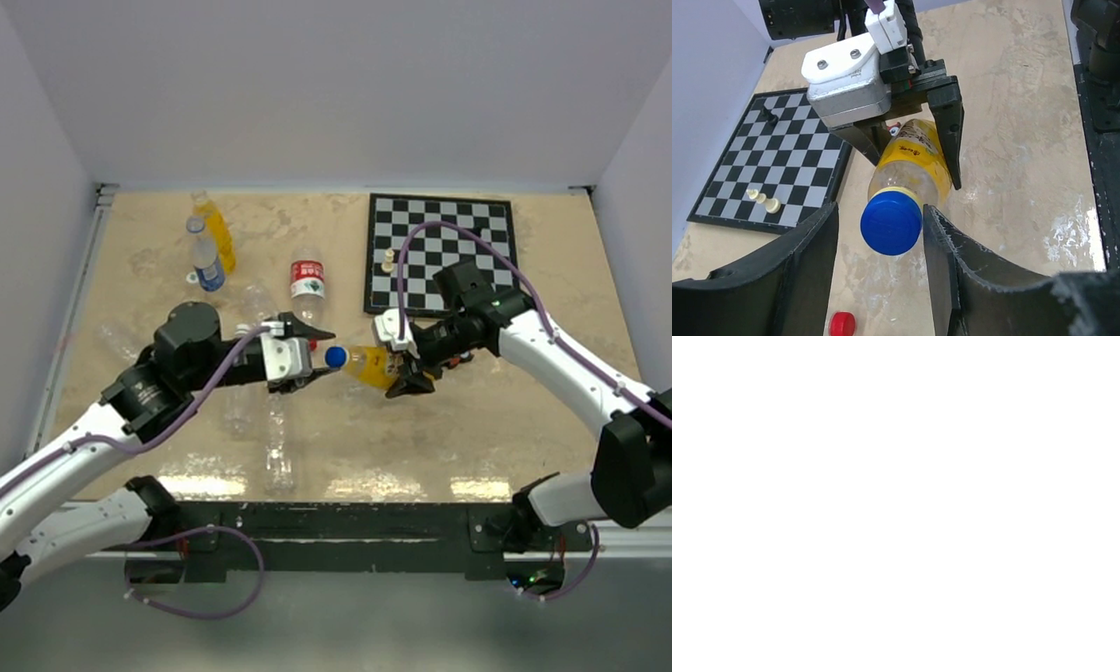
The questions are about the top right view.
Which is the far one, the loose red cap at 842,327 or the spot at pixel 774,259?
loose red cap at 842,327
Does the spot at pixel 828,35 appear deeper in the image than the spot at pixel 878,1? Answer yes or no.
yes
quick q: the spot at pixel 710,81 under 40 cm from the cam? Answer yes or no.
no
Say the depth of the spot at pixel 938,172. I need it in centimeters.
21.5
